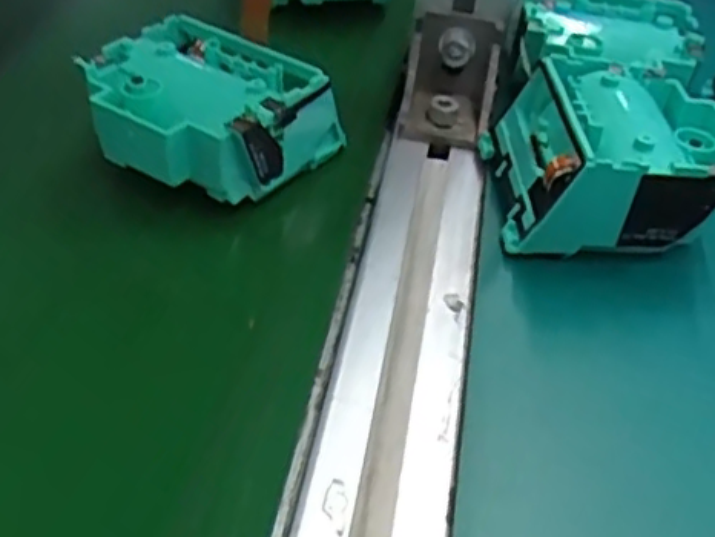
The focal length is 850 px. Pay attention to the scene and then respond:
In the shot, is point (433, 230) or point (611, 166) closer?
point (611, 166)

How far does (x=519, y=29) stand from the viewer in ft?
1.168

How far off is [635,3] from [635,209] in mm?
140

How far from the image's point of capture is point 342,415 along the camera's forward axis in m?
0.238

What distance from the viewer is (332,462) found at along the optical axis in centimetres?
22.6

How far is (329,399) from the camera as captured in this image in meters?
0.244

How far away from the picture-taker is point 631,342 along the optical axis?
28.1 centimetres

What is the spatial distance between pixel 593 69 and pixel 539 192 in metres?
0.064

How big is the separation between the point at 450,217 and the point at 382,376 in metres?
0.086

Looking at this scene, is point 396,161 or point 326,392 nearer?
point 326,392

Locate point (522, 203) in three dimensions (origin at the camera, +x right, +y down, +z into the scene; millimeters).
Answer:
(58, -23, 298)

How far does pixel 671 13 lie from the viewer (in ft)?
1.206

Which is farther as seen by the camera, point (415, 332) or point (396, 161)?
point (396, 161)

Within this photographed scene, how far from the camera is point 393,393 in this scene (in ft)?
0.798

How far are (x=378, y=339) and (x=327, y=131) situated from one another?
110 mm

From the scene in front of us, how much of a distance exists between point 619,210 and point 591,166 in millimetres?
22

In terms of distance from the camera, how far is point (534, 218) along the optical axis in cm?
28.6

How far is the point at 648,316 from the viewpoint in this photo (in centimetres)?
28.6

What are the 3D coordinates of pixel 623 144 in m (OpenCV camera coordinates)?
(0.091, -0.042, 0.290)

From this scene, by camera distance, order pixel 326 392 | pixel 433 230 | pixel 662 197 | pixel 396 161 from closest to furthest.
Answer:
pixel 326 392
pixel 662 197
pixel 433 230
pixel 396 161

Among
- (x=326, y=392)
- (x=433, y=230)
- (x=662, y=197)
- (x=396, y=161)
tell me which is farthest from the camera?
(x=396, y=161)

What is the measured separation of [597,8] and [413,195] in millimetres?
133

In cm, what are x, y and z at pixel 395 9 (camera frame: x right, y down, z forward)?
(2.0, -13.7, 45.1)
